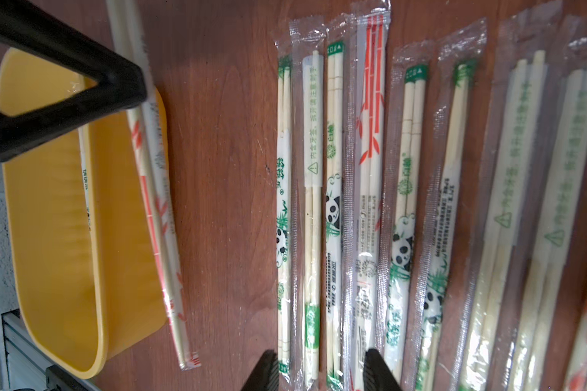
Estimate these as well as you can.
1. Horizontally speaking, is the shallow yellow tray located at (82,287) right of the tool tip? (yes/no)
No
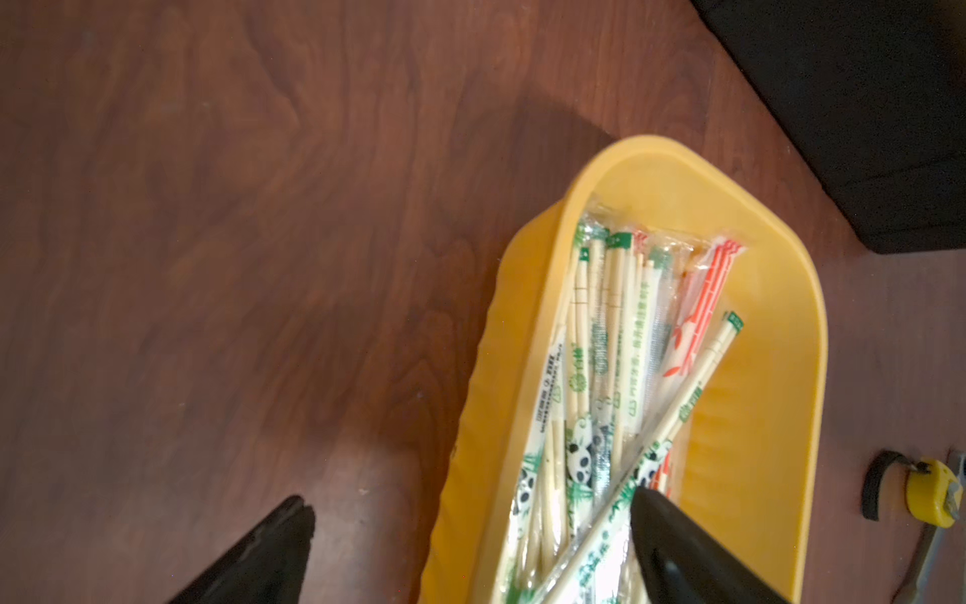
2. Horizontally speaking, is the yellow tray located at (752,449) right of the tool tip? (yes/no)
Yes
